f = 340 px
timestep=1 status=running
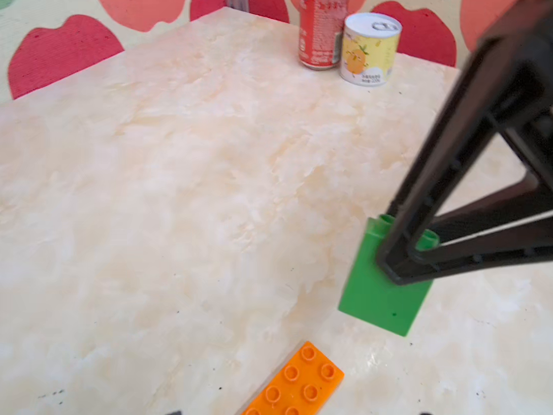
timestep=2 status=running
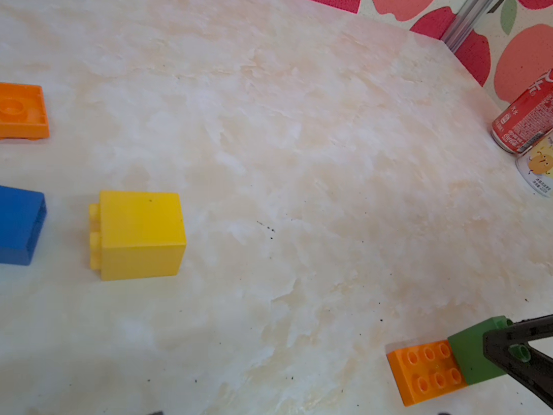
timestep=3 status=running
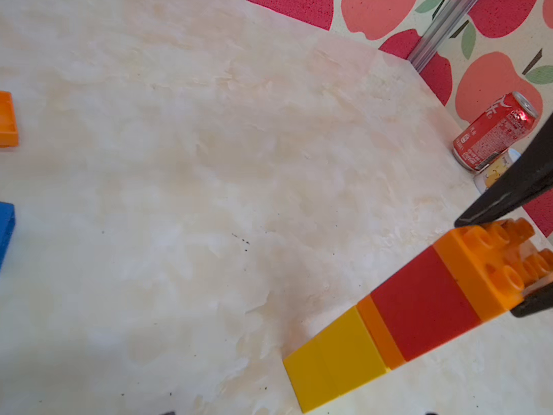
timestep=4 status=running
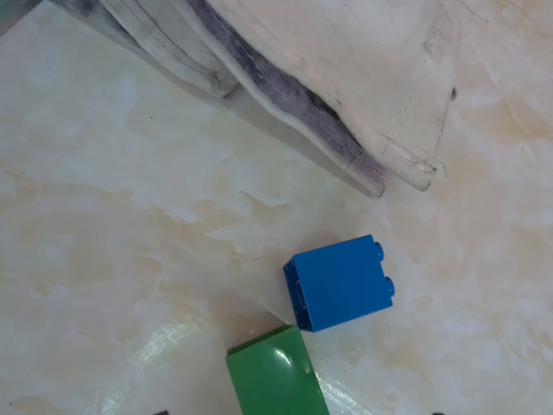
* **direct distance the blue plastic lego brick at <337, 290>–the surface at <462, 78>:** 17.0 cm
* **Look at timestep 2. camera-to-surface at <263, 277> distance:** 22.1 cm
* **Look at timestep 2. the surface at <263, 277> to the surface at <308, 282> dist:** 3.3 cm
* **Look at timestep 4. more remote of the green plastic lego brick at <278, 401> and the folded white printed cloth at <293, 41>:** the folded white printed cloth
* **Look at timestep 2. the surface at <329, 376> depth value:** 19.8 cm
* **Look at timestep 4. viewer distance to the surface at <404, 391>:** 16.6 cm
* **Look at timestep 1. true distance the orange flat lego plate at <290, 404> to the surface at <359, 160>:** 24.8 cm
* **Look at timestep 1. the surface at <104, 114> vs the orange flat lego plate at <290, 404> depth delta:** 24.9 cm
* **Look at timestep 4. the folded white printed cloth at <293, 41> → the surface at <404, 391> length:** 16.9 cm
